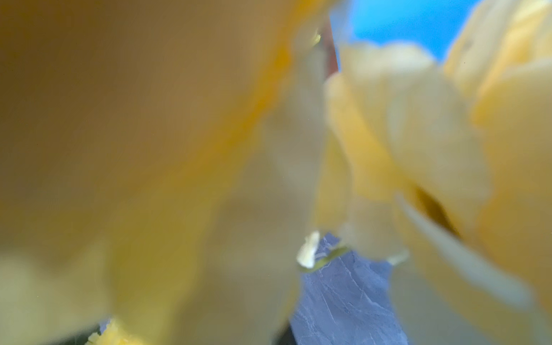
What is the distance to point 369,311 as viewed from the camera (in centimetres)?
47.0

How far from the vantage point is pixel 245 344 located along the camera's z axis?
66mm

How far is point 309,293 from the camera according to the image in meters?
0.527

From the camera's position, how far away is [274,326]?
0.236 ft

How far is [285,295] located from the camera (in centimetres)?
7.9

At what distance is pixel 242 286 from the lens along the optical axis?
0.069 meters

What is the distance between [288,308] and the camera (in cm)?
10.7

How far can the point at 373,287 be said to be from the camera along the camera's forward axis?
50.1 cm
